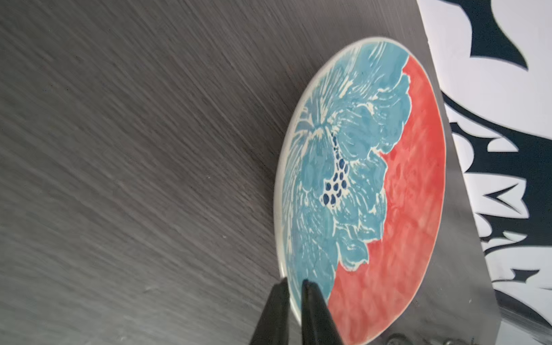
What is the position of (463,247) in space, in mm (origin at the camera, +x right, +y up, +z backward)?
(349, -131, -399)

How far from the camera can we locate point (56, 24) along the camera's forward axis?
9.6cm

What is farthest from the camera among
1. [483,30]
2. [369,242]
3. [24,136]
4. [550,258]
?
[550,258]

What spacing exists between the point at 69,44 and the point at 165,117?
0.042 meters

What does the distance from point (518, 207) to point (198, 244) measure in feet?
1.805

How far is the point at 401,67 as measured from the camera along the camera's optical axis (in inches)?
6.32

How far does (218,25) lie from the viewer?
128 millimetres

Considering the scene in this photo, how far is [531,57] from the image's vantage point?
9.08 inches

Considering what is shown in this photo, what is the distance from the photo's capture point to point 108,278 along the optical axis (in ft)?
0.377

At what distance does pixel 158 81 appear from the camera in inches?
4.58

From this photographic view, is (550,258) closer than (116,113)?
No

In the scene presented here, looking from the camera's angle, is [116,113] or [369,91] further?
[369,91]

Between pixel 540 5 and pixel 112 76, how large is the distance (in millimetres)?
361

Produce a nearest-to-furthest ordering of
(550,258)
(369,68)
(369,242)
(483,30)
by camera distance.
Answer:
(369,68), (369,242), (483,30), (550,258)

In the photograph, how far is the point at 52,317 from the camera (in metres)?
0.106

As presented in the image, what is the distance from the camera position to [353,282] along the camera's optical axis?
17.8cm

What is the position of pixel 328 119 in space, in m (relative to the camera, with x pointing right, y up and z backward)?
(0.038, 0.036, -0.159)

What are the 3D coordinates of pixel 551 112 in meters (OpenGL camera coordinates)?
(0.342, 0.069, -0.255)

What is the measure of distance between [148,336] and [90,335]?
25 mm

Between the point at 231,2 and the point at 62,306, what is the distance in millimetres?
162

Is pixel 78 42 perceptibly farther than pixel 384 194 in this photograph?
No

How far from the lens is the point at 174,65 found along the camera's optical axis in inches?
4.70
